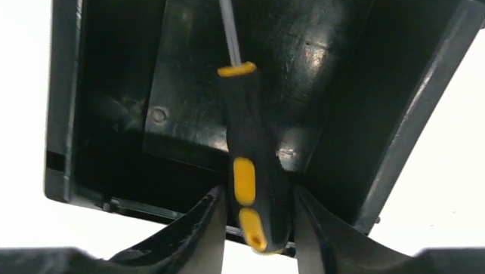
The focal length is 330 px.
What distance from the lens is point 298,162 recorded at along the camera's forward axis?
0.192 metres

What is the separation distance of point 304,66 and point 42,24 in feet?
0.453

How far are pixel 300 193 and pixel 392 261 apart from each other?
0.065 meters

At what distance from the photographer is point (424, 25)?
0.366 feet

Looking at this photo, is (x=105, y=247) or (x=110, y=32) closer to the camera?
(x=110, y=32)

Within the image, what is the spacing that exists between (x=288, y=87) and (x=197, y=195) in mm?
75

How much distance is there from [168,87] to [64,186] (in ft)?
0.255

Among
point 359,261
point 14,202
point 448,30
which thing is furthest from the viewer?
point 14,202

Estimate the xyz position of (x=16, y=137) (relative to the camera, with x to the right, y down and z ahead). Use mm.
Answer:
(-135, 0, 203)

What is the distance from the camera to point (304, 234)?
105 mm

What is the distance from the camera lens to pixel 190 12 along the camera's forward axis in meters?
0.167

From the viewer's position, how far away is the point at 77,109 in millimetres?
113

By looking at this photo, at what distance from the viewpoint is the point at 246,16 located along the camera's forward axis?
166mm

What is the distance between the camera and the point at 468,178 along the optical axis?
0.191m

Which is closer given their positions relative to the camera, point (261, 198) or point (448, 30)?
point (448, 30)

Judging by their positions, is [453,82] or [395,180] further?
[453,82]

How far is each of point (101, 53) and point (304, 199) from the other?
9.0 centimetres

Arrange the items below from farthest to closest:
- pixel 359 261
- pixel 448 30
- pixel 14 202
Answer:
pixel 14 202, pixel 448 30, pixel 359 261

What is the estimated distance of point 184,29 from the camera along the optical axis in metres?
0.170

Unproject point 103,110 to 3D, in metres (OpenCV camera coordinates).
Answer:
(-0.054, -0.010, 0.133)

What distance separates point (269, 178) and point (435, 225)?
0.477 feet

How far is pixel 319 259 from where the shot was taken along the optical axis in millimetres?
78

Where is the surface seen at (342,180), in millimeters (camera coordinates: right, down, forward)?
(45, 19, 143)
